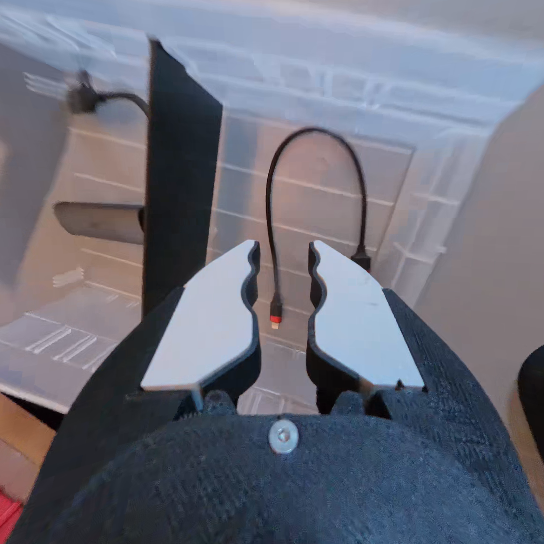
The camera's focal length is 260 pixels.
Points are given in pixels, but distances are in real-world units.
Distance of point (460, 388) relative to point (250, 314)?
5.9 centimetres
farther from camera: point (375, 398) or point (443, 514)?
Point (375, 398)
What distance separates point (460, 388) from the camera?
6.1 centimetres
